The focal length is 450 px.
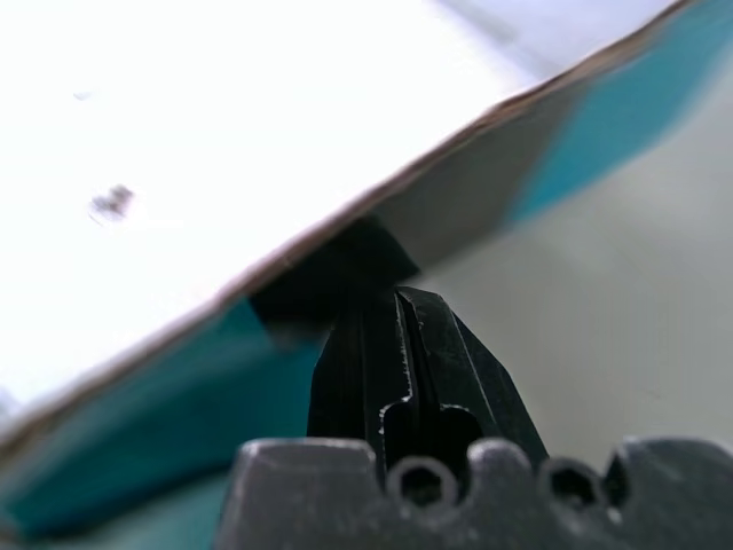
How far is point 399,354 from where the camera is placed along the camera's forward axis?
0.07 m

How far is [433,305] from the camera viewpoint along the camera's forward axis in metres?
0.08

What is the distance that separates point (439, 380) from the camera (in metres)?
0.06

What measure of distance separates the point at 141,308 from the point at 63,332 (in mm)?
11

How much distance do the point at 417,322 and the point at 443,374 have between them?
12mm

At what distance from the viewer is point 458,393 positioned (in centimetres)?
6.2

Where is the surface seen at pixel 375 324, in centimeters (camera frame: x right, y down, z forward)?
(0.2, 0.9, 7.3)

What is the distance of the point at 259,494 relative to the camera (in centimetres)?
4.6

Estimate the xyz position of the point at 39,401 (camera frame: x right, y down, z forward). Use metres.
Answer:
(-0.041, 0.017, 0.057)

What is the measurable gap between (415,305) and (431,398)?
0.02 meters

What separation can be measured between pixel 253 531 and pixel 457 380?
33 mm

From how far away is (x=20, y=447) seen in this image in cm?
6.8

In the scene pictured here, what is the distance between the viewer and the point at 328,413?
0.06 meters

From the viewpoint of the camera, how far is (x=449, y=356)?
67 mm

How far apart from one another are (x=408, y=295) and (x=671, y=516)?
0.156 ft

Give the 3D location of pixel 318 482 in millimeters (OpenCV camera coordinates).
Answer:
(-5, 23, 49)

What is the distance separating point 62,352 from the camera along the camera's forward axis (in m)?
0.06
